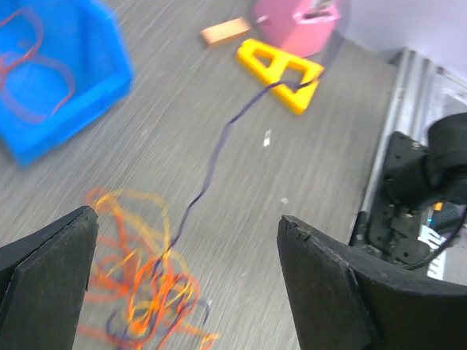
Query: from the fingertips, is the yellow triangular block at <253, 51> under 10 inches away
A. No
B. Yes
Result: A. No
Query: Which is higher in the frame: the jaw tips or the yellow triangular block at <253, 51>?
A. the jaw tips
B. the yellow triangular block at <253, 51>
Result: B. the yellow triangular block at <253, 51>
